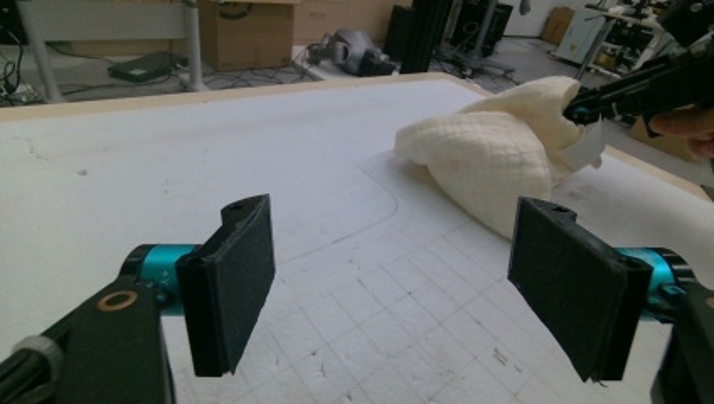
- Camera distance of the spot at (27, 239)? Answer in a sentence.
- The image puts the spot at (27, 239) at a depth of 7.7 inches.
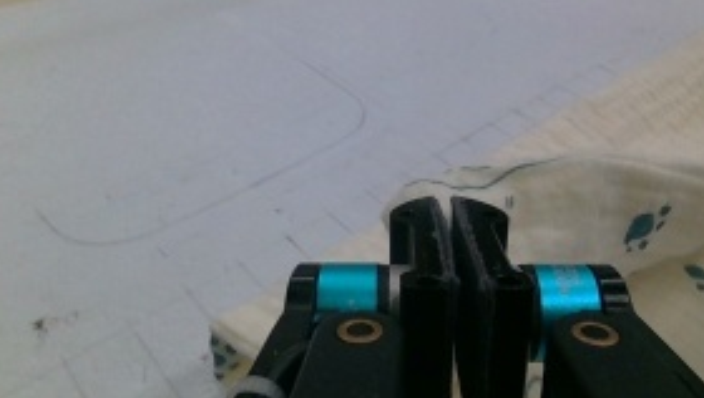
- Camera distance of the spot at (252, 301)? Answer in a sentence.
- The image puts the spot at (252, 301) at a depth of 7.0 inches.
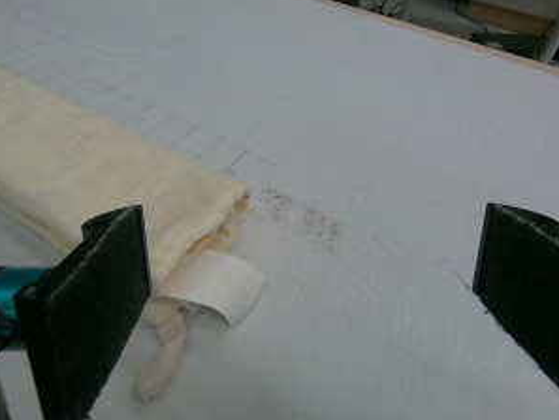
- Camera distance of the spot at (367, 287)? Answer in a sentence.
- The image puts the spot at (367, 287) at a depth of 7.5 inches.
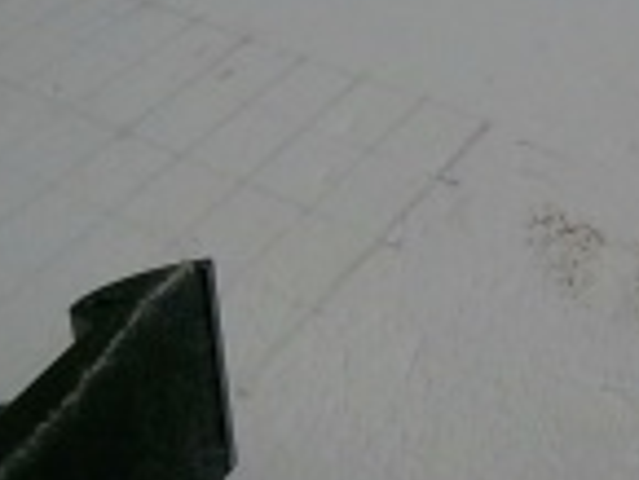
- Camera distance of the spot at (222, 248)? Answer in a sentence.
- The image puts the spot at (222, 248) at a depth of 8.7 inches.
